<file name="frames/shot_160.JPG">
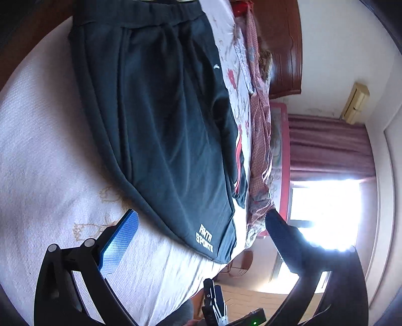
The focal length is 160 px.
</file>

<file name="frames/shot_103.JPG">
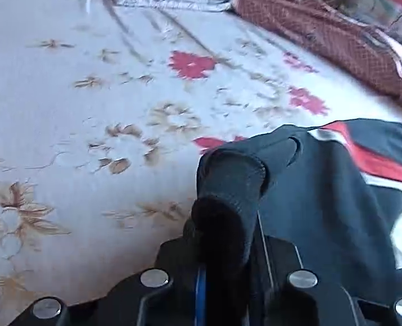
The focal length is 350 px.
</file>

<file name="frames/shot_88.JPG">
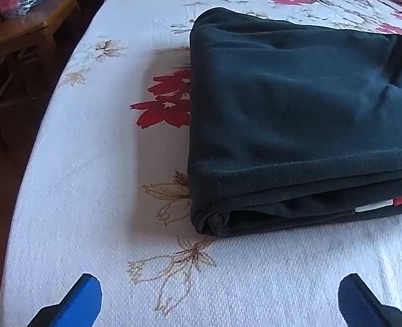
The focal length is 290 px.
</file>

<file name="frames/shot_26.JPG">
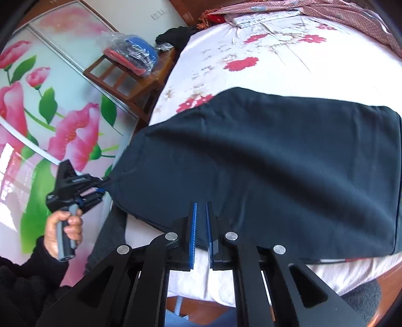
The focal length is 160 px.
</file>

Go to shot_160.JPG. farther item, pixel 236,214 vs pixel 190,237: Pixel 236,214.
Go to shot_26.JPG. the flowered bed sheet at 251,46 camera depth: 0.389 meters.
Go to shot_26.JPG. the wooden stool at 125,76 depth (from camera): 0.998 meters.
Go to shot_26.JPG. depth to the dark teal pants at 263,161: 0.195 meters.
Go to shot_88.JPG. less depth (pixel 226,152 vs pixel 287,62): Pixel 226,152.
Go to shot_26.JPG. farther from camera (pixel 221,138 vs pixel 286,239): Pixel 221,138.
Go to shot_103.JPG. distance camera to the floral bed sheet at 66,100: 0.377 meters.
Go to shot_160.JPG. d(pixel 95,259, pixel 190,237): 0.169 meters.
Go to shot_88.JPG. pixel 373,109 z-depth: 0.170 meters.
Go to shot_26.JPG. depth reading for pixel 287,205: 0.163 meters.
